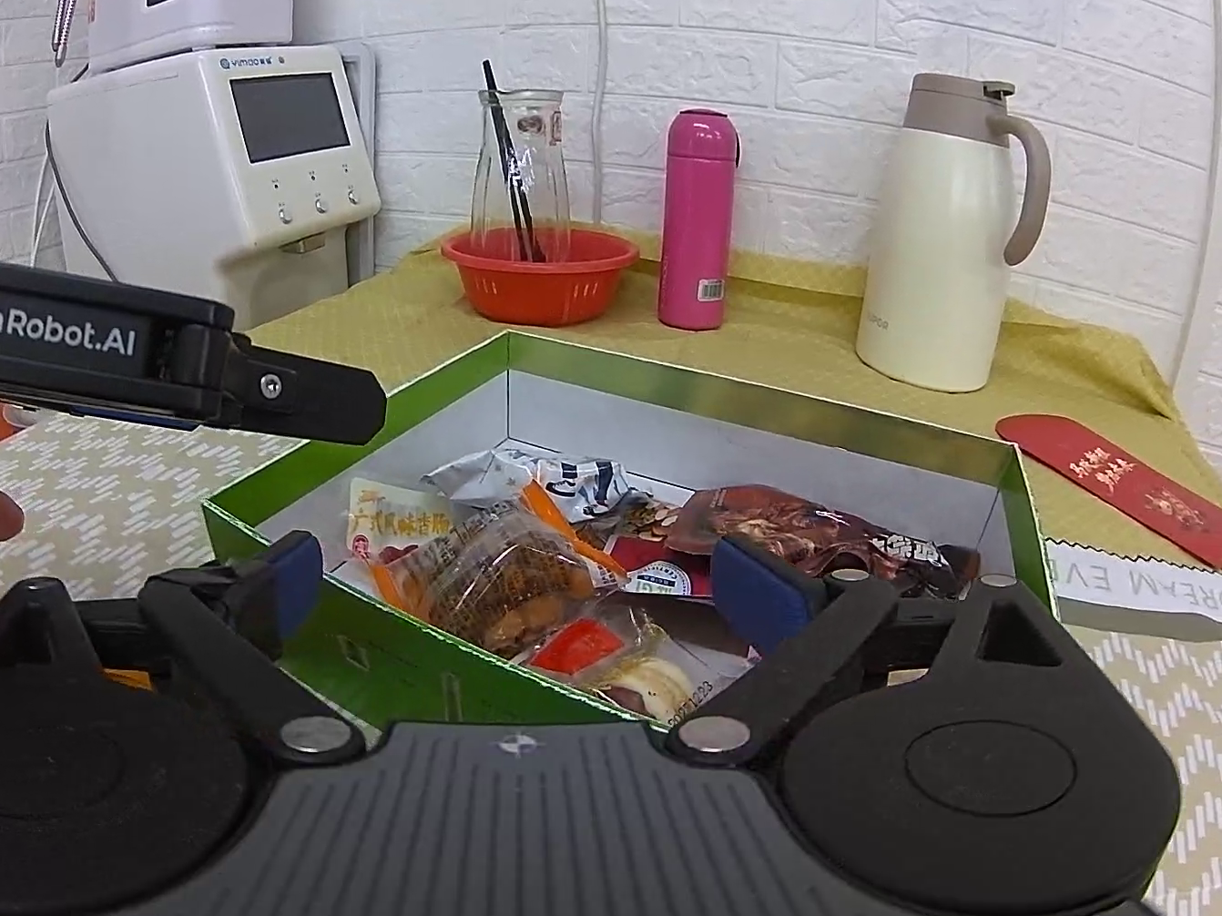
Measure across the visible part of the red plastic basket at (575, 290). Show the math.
Real size ≈ 14.2 cm
Edges: (463, 283), (620, 274)
Size in the image = √((620 − 463)² + (283 − 274)²) = 157 px
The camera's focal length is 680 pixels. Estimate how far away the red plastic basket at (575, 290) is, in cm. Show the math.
Distance from the camera = focal length × real size / size in the image = 680 × 14.2 / 157 = 61.5 cm
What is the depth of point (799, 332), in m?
0.60
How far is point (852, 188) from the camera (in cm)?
58.4
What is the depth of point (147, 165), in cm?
67.0
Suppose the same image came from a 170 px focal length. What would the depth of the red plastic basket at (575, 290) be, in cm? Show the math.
Distance from the camera = focal length × real size / size in the image = 170 × 14.2 / 157 = 15.4 cm
